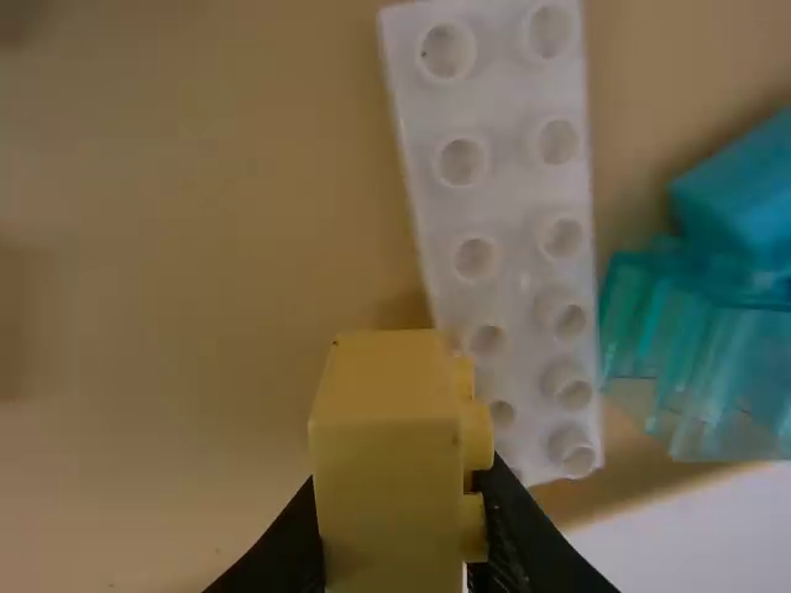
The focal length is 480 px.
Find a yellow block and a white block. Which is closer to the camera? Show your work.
Yellow block: at (383, 431), depth ~ 6.3 cm
White block: at (494, 185), depth ~ 8.5 cm
Compare the depths: 6.3 < 8.5
Closer to the camera: yellow block
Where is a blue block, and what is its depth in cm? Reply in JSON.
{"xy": [748, 193], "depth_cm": 8.4}
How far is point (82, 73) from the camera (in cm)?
7.7
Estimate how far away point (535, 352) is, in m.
0.10
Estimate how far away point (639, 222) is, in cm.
10.1
